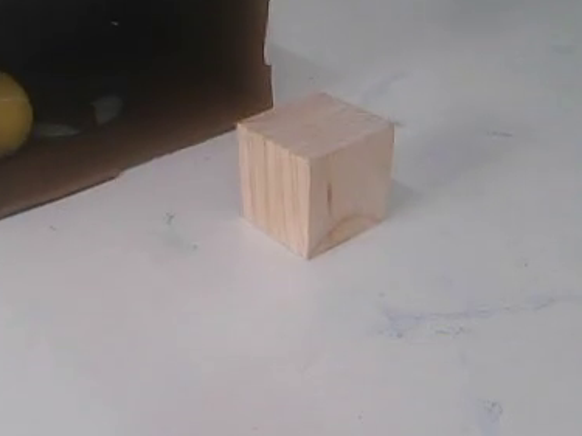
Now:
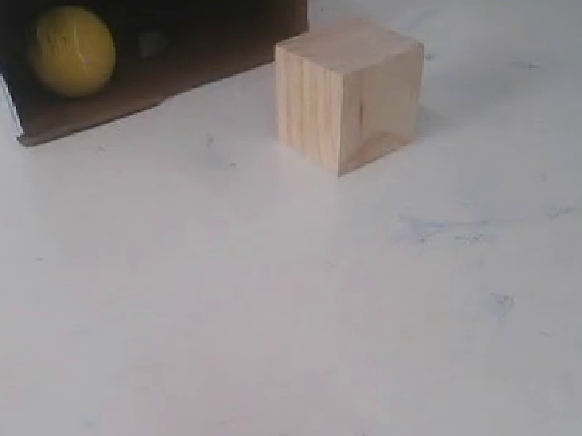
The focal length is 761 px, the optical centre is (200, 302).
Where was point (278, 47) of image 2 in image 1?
[240, 125]
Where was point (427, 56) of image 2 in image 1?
[397, 129]
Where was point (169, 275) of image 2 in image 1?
[126, 380]
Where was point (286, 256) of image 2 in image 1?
[253, 356]
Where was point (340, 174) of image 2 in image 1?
[309, 257]
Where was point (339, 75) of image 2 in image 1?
[304, 159]
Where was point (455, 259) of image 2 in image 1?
[436, 359]
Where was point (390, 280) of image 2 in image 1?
[367, 384]
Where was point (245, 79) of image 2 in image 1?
[207, 150]
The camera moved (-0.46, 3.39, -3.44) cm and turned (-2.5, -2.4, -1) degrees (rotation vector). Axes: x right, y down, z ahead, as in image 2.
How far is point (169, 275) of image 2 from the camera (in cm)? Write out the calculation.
In image 1: (126, 380)
Lens distortion: small
Corrected for the turn = (126, 380) rotated by (2.5, 2.4, 1) degrees = (157, 345)
Parallax in y = 345 - 275 = 70 px
Pixels from centre = 345 - 302 = 43 px
Depth = (focal length · move down - pixels from centre · move ahead) / parallax = (761 · 3.39 - 43 · (-3.44)) / 70 = (2579.79 - (-147.92)) / 70 = 2727.71 / 70 = 39.0 cm
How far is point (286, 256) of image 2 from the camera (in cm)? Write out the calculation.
In image 1: (253, 356)
Lens distortion: small
Corrected for the turn = (253, 356) rotated by (2.5, 2.4, 1) degrees = (284, 324)
Parallax in y = 324 - 256 = 68 px
Pixels from centre = 324 - 302 = 22 px
Depth = (focal length · move down - pixels from centre · move ahead) / parallax = (761 · 3.39 - 22 · (-3.44)) / 68 = (2579.79 - (-75.68)) / 68 = 2655.47 / 68 = 39.1 cm
